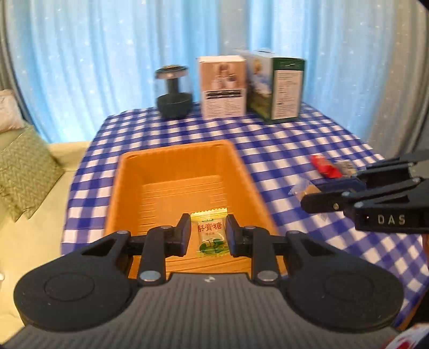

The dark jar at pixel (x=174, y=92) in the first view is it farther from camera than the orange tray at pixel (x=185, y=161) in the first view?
Yes.
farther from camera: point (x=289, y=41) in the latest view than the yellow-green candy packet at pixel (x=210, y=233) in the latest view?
Yes.
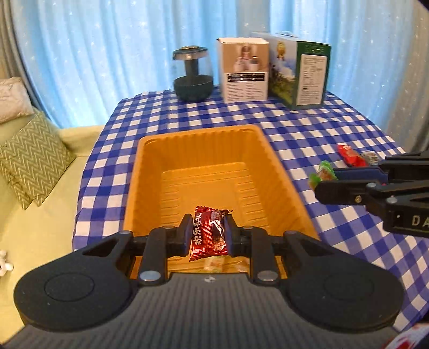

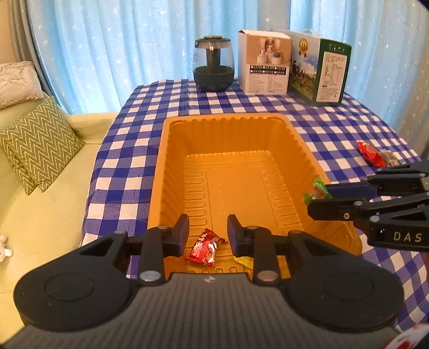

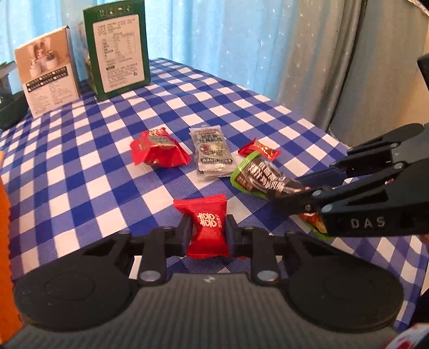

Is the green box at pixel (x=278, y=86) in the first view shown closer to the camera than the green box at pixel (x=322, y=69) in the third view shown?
No.
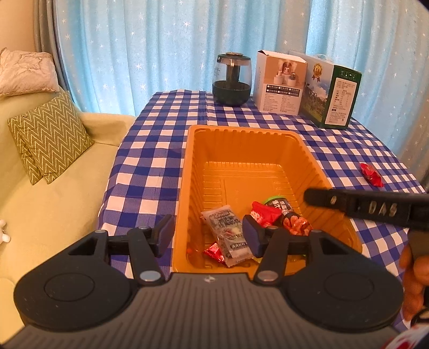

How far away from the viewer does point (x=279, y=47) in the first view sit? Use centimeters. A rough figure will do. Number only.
68
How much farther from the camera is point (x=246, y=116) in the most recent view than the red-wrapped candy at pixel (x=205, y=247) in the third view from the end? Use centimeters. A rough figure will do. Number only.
34
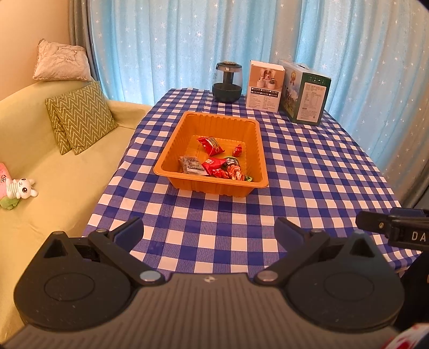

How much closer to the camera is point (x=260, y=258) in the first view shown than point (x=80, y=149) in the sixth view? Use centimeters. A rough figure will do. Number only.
97
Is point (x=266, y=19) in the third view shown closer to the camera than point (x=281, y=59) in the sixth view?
Yes.
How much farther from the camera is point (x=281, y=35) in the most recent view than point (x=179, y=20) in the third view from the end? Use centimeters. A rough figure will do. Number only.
14
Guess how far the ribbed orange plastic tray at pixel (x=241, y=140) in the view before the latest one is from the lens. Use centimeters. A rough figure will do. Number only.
37
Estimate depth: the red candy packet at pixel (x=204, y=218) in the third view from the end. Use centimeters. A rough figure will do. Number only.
14
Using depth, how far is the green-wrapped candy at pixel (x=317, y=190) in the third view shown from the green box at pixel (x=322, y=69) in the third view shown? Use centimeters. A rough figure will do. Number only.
43
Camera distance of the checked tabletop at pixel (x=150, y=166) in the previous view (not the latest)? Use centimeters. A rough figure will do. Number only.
36
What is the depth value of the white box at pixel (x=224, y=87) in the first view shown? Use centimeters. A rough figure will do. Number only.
56
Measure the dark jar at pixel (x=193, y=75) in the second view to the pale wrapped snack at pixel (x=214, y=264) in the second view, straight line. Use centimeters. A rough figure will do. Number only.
52
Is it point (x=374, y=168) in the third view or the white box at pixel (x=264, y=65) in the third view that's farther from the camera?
white box at pixel (x=264, y=65) in the third view
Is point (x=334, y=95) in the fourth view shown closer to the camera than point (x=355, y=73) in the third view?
No.
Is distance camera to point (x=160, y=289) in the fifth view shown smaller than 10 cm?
Yes.
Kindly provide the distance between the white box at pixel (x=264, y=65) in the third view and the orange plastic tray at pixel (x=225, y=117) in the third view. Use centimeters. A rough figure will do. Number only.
29
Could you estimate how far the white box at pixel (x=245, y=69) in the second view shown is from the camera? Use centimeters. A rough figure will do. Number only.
50
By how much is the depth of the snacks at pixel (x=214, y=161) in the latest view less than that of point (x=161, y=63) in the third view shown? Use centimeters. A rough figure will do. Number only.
37
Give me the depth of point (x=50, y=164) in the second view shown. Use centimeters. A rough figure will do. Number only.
80
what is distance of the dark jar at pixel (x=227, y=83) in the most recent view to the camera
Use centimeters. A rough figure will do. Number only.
78
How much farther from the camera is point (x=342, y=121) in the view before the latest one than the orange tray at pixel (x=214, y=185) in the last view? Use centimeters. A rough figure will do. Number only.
13
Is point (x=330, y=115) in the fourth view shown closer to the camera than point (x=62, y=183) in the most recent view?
No.
